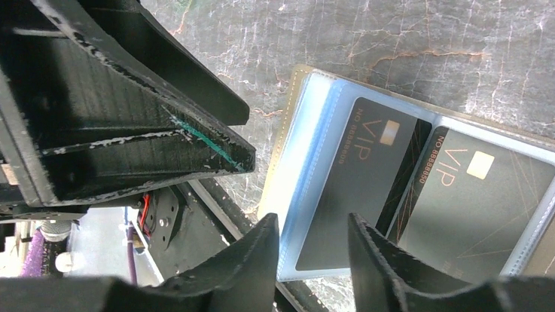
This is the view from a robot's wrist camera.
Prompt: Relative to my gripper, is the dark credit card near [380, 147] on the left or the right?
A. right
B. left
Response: A. right

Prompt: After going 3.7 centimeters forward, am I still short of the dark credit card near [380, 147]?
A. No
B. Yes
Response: A. No

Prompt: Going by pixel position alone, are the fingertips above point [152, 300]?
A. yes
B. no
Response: A. yes

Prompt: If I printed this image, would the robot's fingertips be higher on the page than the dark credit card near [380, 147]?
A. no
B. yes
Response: A. no

